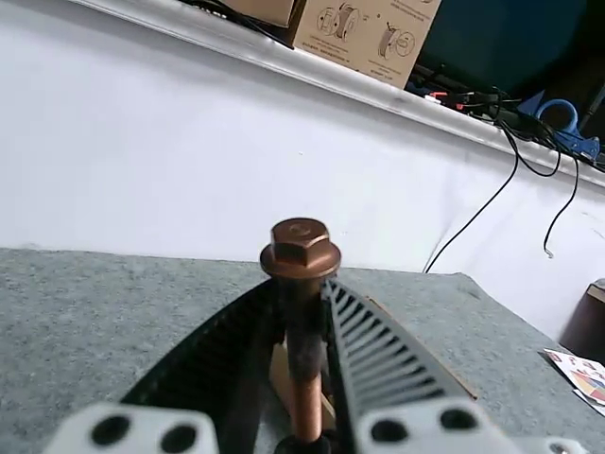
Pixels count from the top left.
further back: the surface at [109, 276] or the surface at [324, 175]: The surface at [324, 175]
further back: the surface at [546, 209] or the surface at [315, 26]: The surface at [546, 209]
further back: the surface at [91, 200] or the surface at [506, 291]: The surface at [506, 291]
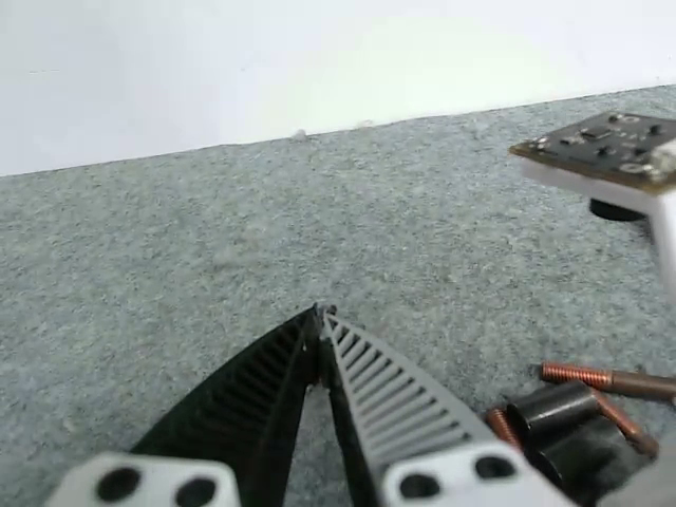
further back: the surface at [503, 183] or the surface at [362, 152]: The surface at [362, 152]
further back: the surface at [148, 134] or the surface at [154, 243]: The surface at [148, 134]
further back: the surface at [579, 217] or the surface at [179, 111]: The surface at [179, 111]
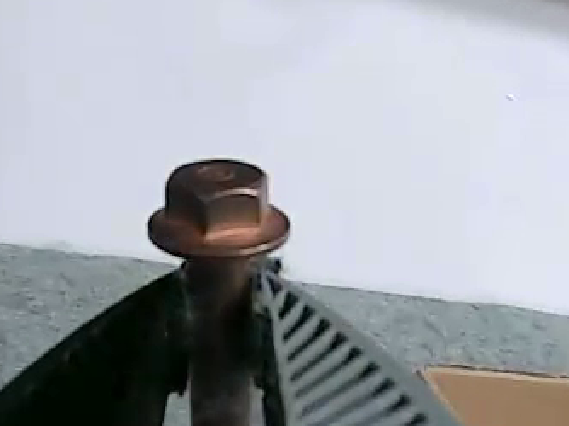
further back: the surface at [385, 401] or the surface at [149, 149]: The surface at [149, 149]
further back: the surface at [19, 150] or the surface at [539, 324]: The surface at [539, 324]
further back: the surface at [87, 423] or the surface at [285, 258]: The surface at [285, 258]
